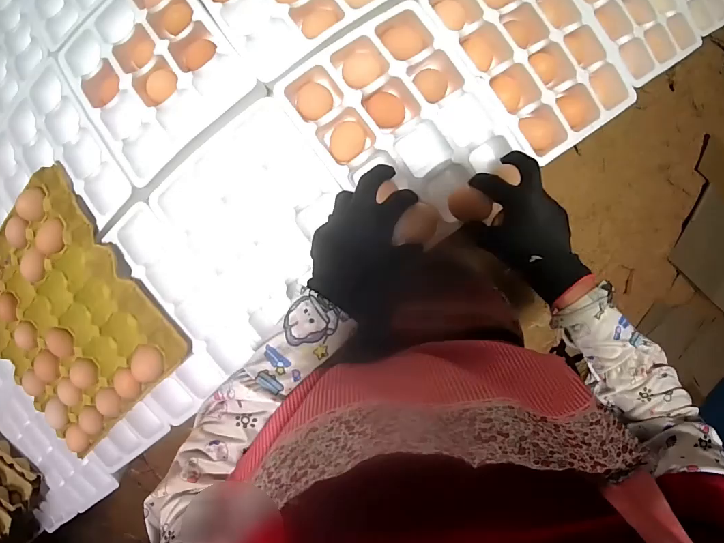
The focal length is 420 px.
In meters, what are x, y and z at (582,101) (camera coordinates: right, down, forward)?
(0.277, -0.221, 0.452)

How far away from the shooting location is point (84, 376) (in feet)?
1.453

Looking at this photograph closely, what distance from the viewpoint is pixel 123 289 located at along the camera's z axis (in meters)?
0.433

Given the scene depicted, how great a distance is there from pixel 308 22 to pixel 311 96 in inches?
3.51

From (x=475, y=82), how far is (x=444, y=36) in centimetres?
6.1

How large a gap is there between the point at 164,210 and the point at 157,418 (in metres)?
0.284

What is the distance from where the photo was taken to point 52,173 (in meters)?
0.403

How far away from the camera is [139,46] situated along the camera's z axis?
0.413 meters

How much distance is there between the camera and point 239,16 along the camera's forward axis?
0.392m

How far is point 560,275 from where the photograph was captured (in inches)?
13.77

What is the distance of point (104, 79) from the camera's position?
0.408 meters

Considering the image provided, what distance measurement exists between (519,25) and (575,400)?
43.6 centimetres

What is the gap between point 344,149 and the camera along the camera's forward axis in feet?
1.473

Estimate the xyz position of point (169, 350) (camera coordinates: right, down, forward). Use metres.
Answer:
(-0.223, 0.089, 0.443)

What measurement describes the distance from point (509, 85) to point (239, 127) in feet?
1.035

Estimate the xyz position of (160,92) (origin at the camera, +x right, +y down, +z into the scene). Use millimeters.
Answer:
(-242, -207, 420)

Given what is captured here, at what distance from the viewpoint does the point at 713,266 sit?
1257mm

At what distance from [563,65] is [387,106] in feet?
0.758
